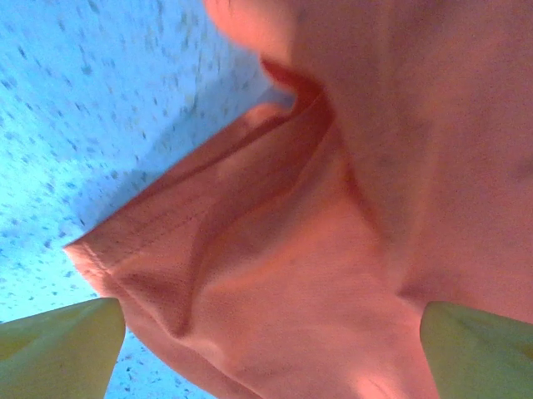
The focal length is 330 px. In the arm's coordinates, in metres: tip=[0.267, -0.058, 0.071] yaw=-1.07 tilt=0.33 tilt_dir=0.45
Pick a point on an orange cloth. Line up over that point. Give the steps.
Orange cloth: pixel (278, 266)
Going straight down, the gripper lands at: (269, 264)
Offset right in the image ≈ 0.005 m
Offset up in the image ≈ -0.004 m
Image right, in the arm's axes = (cos(yaw), sin(yaw)) = (cos(-1.07), sin(-1.07)) = (0.480, -0.877)
Image up, in the arm's axes = (-sin(yaw), cos(yaw)) = (0.877, 0.480)
Move = offset right × image right + offset up × image up = 0.005 × (0.480, -0.877) + (-0.004) × (0.877, 0.480) = (-0.001, -0.006) m
Goal = tip + move = (0.267, -0.058) + (-0.001, -0.006) = (0.266, -0.064) m
Distance to move = √((-0.001)² + (-0.006)²) = 0.006 m
Already lined up (within 0.02 m)? 0.006 < 0.02, so yes
